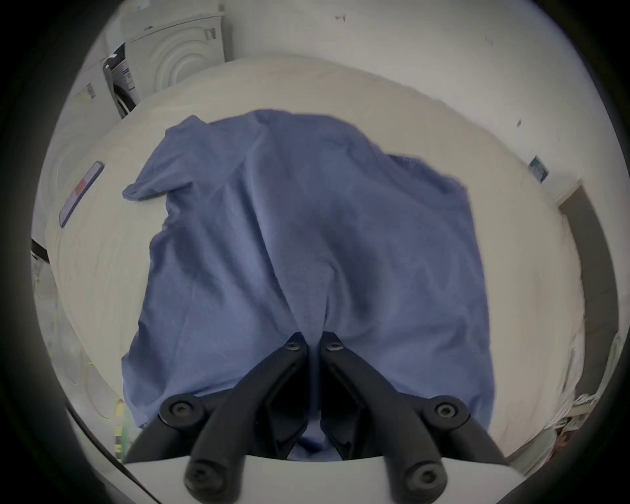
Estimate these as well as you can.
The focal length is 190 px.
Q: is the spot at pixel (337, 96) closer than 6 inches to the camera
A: No.
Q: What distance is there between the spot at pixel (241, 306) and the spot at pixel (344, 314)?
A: Roughly 3 inches.
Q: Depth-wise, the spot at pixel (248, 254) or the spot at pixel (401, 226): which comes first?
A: The spot at pixel (248, 254).
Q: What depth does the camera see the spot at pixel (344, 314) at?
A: Roughly 5 inches.
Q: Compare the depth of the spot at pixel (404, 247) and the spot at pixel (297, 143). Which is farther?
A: The spot at pixel (297, 143).
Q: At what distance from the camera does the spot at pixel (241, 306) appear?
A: Roughly 5 inches.
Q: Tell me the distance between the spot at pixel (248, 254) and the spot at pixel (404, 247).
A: Roughly 5 inches.
